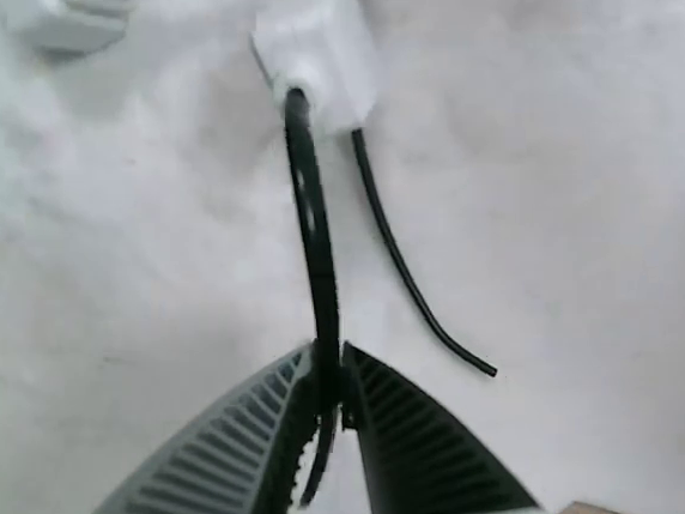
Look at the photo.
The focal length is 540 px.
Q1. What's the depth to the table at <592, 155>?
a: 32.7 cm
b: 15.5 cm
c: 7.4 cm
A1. b

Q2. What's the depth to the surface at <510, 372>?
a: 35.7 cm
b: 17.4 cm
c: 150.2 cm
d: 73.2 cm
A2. b

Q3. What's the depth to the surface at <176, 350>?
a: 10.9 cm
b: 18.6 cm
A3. b

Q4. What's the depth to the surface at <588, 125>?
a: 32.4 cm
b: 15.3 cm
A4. b

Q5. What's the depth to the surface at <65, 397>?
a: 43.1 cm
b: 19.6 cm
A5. b

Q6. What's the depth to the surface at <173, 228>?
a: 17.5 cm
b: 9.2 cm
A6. a

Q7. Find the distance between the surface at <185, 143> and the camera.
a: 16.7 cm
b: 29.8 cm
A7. a

